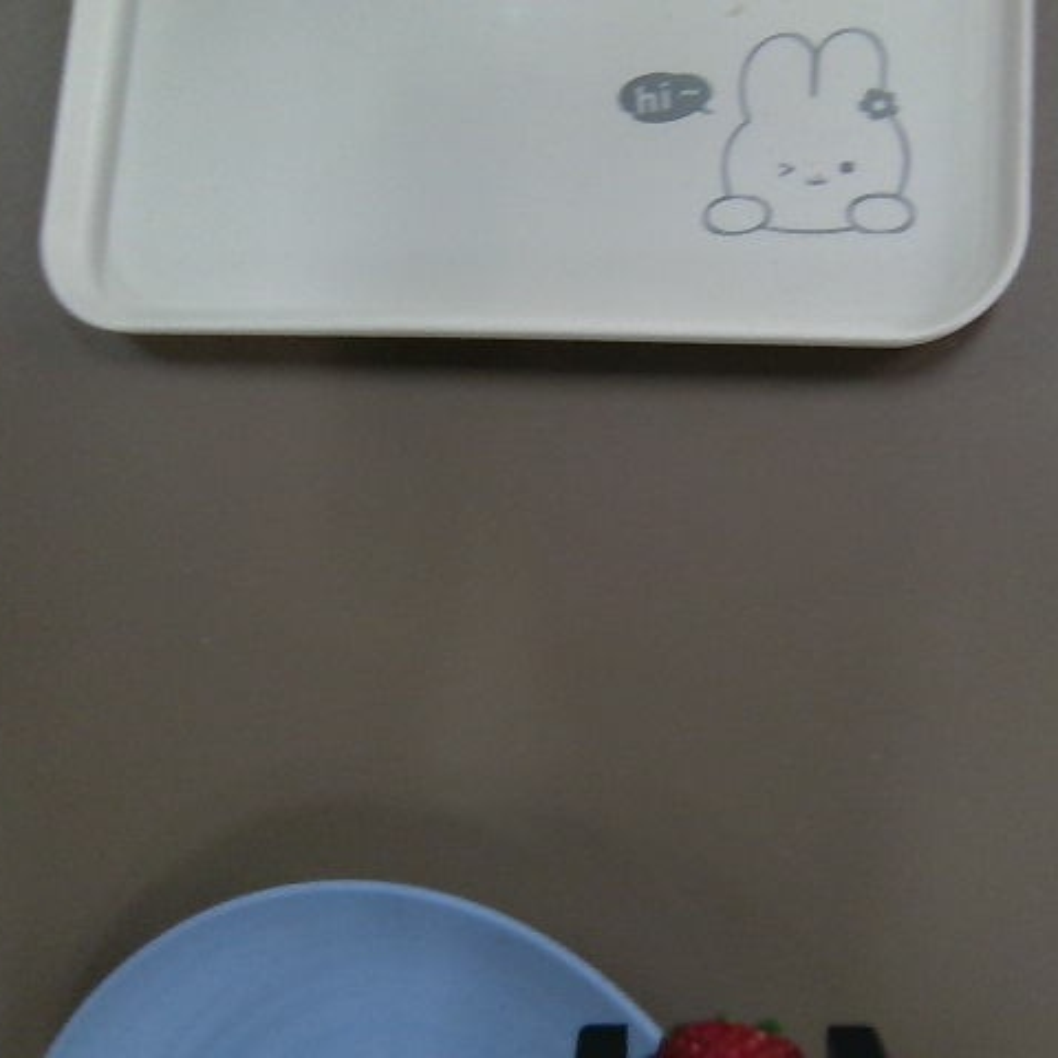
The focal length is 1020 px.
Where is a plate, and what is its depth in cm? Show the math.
Location: (653, 170)
Opposite edges: (51, 173), (1028, 173)
Apparent span = 1028 - 51 = 977 px
Actual span ≈ 31.0 cm
Depth = focal length · actual span / apparent span = 1020 · 31.0 / 977 = 32.4 cm
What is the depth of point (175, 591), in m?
0.320
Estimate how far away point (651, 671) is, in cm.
28.8
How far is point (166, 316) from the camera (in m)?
0.327
